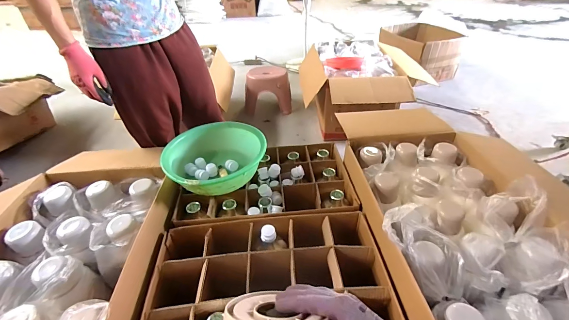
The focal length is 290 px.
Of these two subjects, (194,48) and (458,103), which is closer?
(194,48)

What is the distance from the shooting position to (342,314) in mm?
323

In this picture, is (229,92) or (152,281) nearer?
(152,281)

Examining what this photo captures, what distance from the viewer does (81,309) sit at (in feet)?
1.901

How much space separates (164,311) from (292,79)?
233.7 centimetres

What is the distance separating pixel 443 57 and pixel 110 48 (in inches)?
96.14

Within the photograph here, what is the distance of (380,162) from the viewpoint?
40.10 inches

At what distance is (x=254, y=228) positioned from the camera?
2.804 ft

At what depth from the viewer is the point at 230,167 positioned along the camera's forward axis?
103.1cm

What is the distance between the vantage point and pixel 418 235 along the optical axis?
0.764m

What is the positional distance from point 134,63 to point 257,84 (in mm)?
1176

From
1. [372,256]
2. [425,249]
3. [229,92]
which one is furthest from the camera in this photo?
[229,92]

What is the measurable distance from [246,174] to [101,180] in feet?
1.631

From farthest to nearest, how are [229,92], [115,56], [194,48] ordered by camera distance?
[229,92] → [194,48] → [115,56]

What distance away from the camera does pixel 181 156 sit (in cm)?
106.4

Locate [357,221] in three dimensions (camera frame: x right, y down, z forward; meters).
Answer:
(0.230, 0.194, 0.903)

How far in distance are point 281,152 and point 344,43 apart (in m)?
1.308

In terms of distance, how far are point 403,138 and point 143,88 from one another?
96.2 centimetres

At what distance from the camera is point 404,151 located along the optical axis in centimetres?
105.5

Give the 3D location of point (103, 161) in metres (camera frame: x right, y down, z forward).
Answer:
(-0.678, 0.004, 1.069)

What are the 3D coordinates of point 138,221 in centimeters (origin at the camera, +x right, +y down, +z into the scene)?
(-42.9, 18.2, 84.4)

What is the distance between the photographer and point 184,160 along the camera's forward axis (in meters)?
1.082

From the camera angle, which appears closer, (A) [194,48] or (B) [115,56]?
(B) [115,56]
